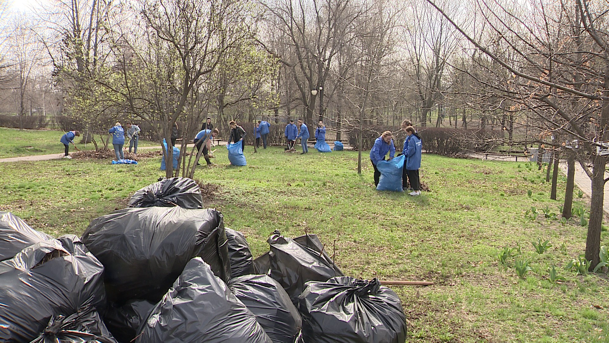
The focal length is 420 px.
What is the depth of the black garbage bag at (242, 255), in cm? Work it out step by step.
Endpoints: (232, 228), (238, 276)
Actual span: about 37.6 cm
Span in pixels = sqrt((238 - 232)^2 + (276 - 228)^2) = 48 px
Depth = focal length * actual span / span in pixels = 420 * 37.6 / 48 = 329.0 cm
